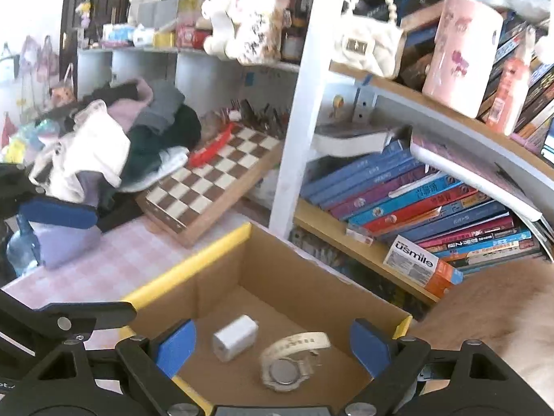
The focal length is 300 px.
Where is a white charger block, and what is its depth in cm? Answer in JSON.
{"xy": [235, 338], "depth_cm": 34.0}
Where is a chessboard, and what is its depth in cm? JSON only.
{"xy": [217, 176], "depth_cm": 52.4}
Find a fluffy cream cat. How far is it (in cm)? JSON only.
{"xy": [524, 326], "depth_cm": 19.1}
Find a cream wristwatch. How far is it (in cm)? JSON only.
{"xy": [288, 366], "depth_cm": 34.3}
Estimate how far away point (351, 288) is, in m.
0.342
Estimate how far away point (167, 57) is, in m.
0.910
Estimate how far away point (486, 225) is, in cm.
40.5
